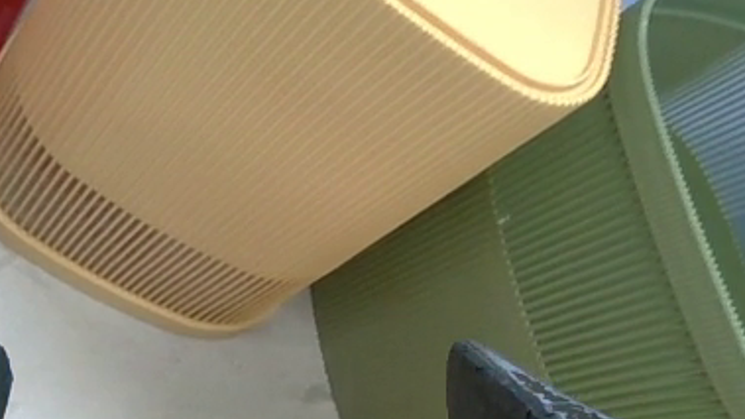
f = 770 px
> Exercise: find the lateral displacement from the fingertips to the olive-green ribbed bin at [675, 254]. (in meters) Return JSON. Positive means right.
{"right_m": 0.181}
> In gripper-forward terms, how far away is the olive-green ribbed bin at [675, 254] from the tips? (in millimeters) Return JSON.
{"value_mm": 126}
